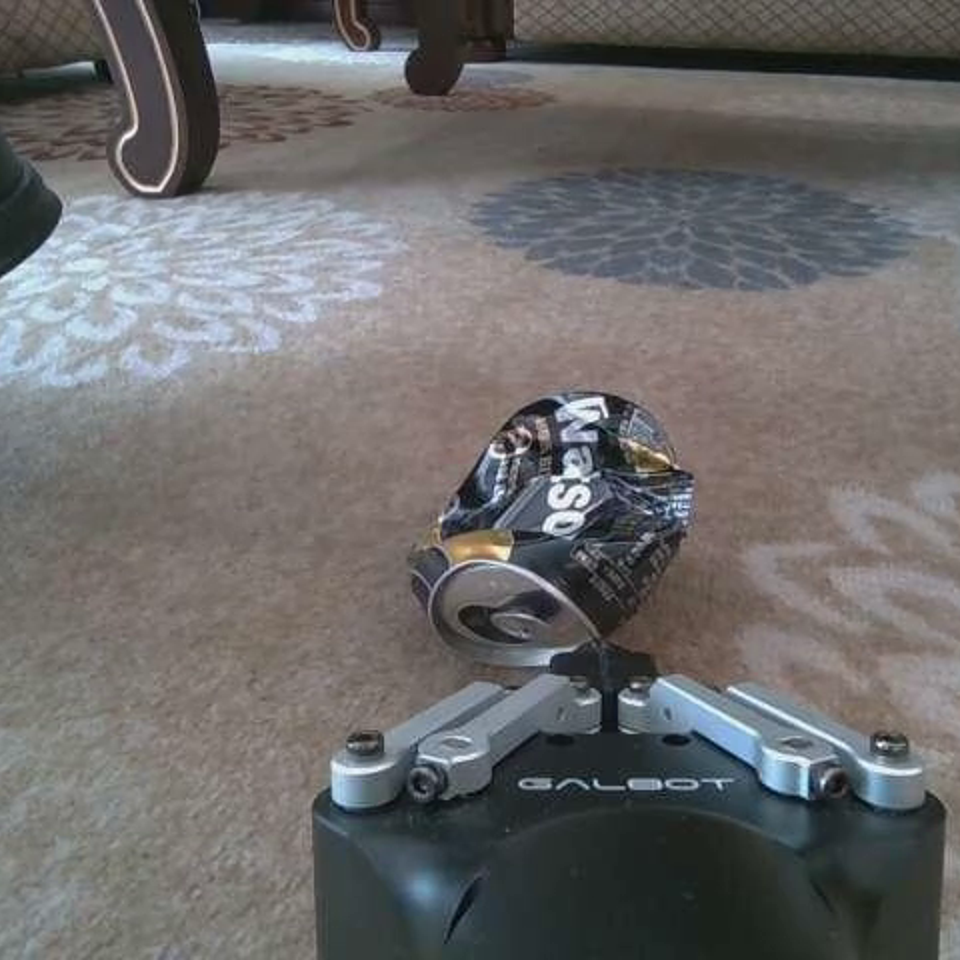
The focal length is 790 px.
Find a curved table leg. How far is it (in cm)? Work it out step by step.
Position in the image: (163, 149)
Edge pixels: (123, 99), (215, 90)
Size in pixels = √((215 − 123)² + (99 − 90)²) = 92 px
Real size ≈ 7.7 cm
Distance from the camera = focal length × real size / size in pixels = 790 × 7.7 / 92 = 66.1 cm
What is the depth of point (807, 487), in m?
0.334
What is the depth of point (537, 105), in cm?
119.3
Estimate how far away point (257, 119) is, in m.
1.051
